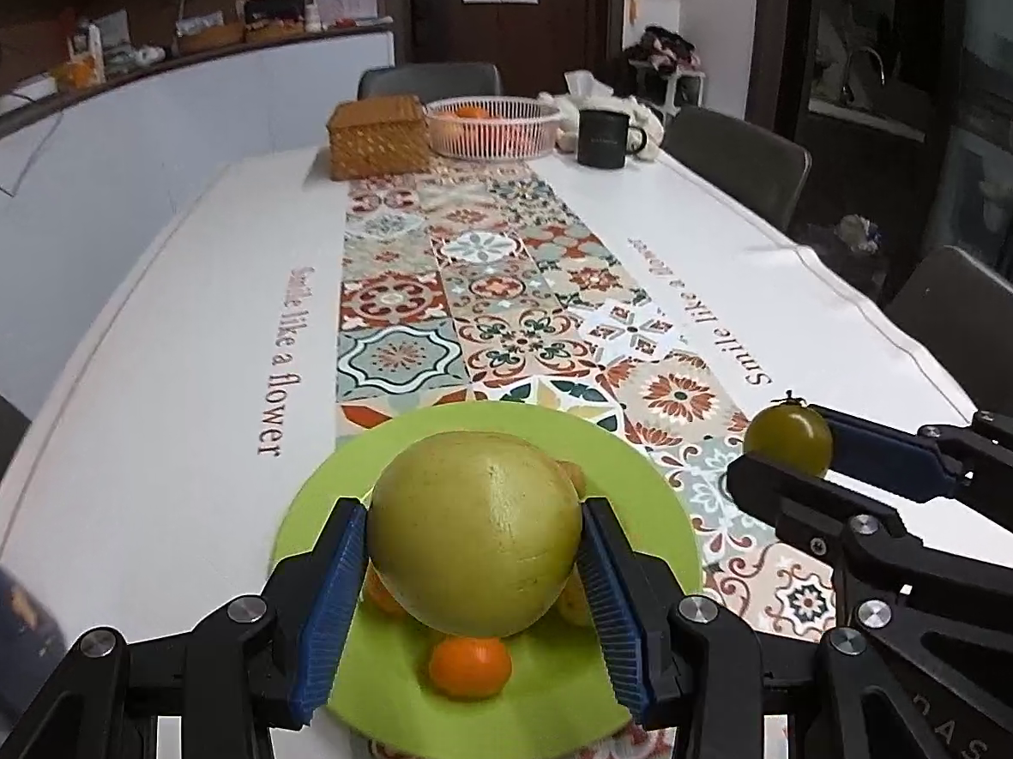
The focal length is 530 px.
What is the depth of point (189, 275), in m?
0.552
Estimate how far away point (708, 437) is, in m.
0.339
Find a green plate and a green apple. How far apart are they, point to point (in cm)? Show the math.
Green plate: pixel (555, 704), depth ≈ 19.5 cm
Green apple: pixel (474, 521), depth ≈ 9.3 cm
Offset in the image plane ≈ 12.1 cm
Depth offset = 19.5 − 9.3 = 10.2 cm
Total distance = √(offset in the image plane² + depth offset²) = √(12.1² + 10.2²) = 15.8 cm
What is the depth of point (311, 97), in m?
1.606
